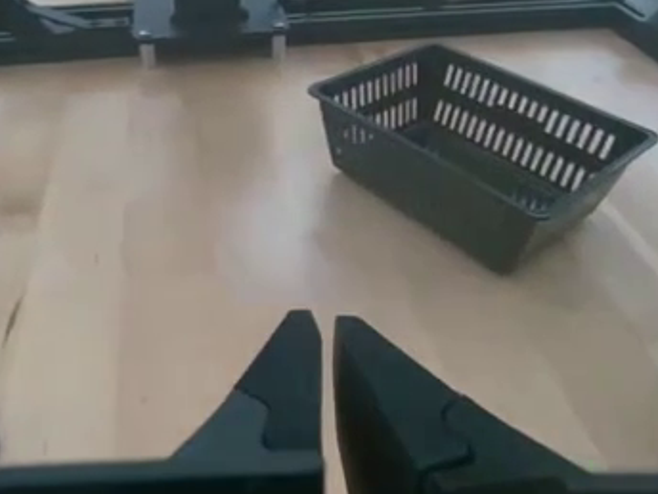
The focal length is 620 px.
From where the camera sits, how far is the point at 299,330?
0.10 m

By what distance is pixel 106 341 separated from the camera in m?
0.28

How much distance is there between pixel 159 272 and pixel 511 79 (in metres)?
0.24

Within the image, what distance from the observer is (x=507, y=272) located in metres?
0.33

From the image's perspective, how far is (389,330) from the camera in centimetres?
29.6

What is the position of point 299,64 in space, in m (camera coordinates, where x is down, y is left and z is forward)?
(-0.149, 0.025, 0.508)

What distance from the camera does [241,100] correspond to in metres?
0.46

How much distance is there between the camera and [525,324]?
11.97 inches

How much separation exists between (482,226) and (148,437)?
7.32 inches

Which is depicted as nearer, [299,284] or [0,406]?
[0,406]

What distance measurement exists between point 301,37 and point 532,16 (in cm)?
21.3

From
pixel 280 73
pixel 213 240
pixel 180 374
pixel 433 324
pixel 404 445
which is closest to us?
pixel 404 445

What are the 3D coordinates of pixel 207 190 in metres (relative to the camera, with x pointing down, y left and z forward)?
(-0.034, 0.073, 0.369)

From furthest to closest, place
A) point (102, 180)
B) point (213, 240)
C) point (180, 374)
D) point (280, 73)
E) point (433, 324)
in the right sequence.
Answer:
point (280, 73), point (102, 180), point (213, 240), point (433, 324), point (180, 374)

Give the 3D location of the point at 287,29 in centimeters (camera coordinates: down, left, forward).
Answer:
(-17.4, 3.4, 49.9)

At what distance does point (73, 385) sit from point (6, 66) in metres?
0.34

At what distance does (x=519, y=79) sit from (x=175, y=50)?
267 millimetres

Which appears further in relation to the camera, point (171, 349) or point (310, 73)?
point (310, 73)

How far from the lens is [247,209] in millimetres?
358

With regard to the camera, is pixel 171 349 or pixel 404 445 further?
pixel 171 349

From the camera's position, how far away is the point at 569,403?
271mm

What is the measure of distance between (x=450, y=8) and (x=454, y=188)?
0.31 metres

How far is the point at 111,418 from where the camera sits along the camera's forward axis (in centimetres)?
24.8
